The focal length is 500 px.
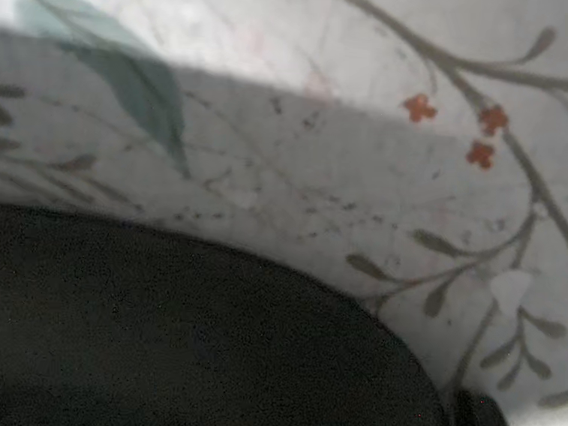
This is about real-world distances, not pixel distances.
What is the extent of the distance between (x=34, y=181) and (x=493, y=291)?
0.07 meters

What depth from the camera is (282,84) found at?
0.07 meters

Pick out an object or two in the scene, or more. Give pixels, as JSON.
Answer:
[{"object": "coil wall", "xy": [114, 325]}]

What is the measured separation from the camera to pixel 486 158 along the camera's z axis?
0.07 metres

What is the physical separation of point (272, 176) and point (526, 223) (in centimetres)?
3.8

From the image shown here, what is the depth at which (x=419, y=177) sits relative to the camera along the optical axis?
0.230ft

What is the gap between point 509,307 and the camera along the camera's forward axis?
7.9 cm

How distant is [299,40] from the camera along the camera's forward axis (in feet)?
0.21

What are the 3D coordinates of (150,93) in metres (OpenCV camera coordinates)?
(-0.017, -0.015, 0.073)

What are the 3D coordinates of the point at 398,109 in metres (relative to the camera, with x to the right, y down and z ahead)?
(0.015, -0.013, 0.065)

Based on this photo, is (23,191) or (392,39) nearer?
(392,39)

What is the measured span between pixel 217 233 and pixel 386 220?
1.01 inches

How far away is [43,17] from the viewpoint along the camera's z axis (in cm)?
7.1

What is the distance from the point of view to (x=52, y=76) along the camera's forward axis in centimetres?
7.5

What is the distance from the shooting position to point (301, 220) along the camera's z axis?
79 millimetres

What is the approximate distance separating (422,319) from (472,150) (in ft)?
0.10
